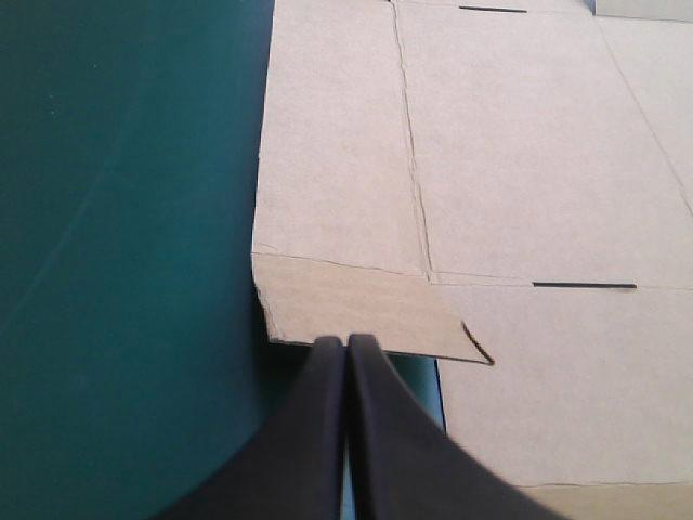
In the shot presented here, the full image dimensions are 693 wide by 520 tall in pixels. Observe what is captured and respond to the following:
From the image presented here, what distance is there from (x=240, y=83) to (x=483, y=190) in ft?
0.562

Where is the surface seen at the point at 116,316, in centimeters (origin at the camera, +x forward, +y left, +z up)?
(25.4, 10.6, -4.0)

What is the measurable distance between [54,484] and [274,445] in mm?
184

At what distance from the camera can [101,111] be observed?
325 millimetres

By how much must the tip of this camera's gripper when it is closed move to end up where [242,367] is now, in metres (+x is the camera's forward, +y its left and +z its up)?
(0.127, 0.047, -0.031)

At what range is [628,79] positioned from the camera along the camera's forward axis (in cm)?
41.0

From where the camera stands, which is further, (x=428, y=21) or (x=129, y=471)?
(x=428, y=21)

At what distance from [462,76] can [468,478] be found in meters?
0.359

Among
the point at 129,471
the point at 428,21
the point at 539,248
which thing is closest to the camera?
the point at 129,471

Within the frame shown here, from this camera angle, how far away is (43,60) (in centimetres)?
34.4

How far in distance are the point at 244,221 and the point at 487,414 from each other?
15.8 cm

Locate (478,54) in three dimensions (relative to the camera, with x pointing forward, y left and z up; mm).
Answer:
(404, -102, 134)

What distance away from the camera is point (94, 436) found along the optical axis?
22.3cm

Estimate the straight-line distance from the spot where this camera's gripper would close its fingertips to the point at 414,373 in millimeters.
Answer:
143

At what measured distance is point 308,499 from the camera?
0.200 feet

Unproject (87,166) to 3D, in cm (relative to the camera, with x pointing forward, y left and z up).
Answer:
(30.1, 14.2, 3.7)

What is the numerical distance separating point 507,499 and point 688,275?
305 millimetres

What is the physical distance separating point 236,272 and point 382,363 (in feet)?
0.607

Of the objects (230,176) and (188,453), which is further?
(230,176)

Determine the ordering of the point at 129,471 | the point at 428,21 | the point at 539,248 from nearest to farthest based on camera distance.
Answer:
1. the point at 129,471
2. the point at 539,248
3. the point at 428,21

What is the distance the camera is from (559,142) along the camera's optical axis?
0.360 meters

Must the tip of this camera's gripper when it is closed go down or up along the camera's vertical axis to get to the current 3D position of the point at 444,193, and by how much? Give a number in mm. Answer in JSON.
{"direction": "up", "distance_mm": 55}

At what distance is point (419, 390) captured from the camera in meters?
0.250

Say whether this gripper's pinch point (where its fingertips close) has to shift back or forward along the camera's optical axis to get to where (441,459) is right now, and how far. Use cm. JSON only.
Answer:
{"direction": "back", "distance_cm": 4.9}

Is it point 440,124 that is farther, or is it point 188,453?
point 440,124

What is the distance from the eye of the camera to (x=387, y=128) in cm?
34.7

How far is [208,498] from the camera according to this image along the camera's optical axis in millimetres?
62
